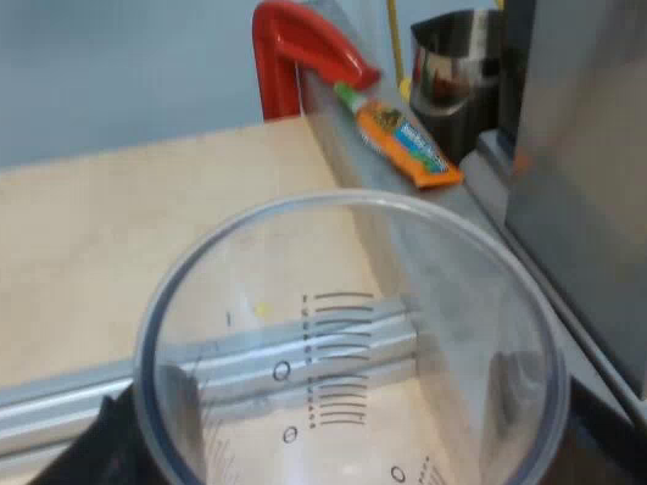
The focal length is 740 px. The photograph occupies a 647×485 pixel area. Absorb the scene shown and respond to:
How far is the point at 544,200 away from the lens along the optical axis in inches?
12.71

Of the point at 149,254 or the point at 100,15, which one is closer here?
the point at 149,254

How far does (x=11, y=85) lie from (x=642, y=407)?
0.971 meters

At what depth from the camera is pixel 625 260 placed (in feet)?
0.884

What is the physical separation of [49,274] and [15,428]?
0.139m

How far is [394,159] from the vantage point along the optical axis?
403mm

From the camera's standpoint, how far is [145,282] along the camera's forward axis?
1.413 ft

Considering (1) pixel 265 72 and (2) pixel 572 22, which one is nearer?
(2) pixel 572 22

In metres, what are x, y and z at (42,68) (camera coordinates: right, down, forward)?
(-0.385, -0.237, 1.019)

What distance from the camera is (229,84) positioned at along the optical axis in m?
1.076

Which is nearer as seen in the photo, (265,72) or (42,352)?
(42,352)

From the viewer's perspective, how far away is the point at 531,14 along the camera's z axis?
0.326m

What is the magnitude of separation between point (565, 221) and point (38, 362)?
271 millimetres

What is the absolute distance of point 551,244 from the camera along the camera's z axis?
32.3 centimetres

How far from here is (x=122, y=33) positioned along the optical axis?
1007 millimetres

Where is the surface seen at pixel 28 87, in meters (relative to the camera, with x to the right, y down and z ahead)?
(-0.408, -0.215, 1.030)

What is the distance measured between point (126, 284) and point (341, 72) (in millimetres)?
194
